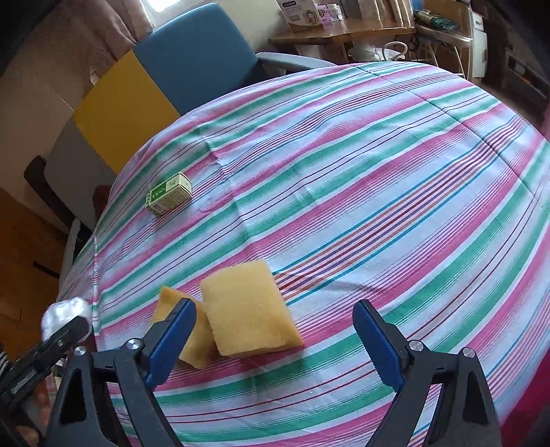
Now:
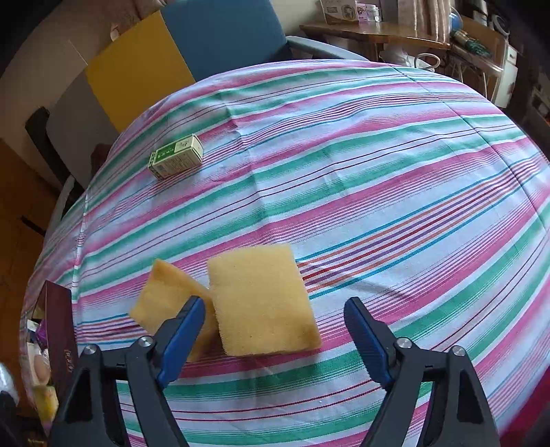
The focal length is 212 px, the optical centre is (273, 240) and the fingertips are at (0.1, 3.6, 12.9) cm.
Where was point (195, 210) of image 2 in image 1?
[191, 240]
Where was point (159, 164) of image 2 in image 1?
[155, 203]
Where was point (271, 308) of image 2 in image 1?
[252, 314]
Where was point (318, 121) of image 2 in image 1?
[287, 140]
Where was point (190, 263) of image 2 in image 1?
[192, 286]
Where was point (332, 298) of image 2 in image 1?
[311, 300]
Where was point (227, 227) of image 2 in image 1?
[218, 251]
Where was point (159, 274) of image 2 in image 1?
[166, 299]
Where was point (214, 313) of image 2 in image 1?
[208, 324]
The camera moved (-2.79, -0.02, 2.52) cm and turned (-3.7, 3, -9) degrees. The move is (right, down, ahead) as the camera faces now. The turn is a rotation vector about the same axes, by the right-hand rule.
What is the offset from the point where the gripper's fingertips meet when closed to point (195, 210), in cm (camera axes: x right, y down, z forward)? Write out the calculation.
In image 1: (191, 240)
Lens distortion: too large to triangulate
Estimated depth ≈ 21.4 cm
Right of the camera ≈ -8.3 cm
Down from the camera ≈ -3.2 cm
From the fingertips = (right, down, depth) - fingertips = (-8.3, -3.2, 21.4) - (0.1, 3.6, 12.9) = (-8.4, -6.8, 8.5) cm
If I closed now, would that point be between the fingertips? no
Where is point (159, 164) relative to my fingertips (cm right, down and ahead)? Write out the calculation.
In image 1: (155, 203)
Lens distortion: noticeable, but triangulation still works here
With the camera's turn undone = (155, 203) rotated by (3.7, -3, 9) degrees = (147, 167)
Disparity in x = 147 - 159 = -12 px
Pixels from centre = 147 - 273 = -126 px
Depth = (focal length × move right - pixels from centre × move ahead) / disparity = (212 × (-2.79) - (-126) × 2.52) / (-12) = (-591.48 - (-317.52)) / (-12) = -273.96 / (-12) = 22.8 cm
Right of the camera ≈ -14.4 cm
Down from the camera ≈ -9.6 cm
From the fingertips = (right, down, depth) - fingertips = (-14.4, -9.6, 22.8) - (0.1, 3.6, 12.9) = (-14.5, -13.2, 9.9) cm
If I closed now, would that point be between the fingertips? no
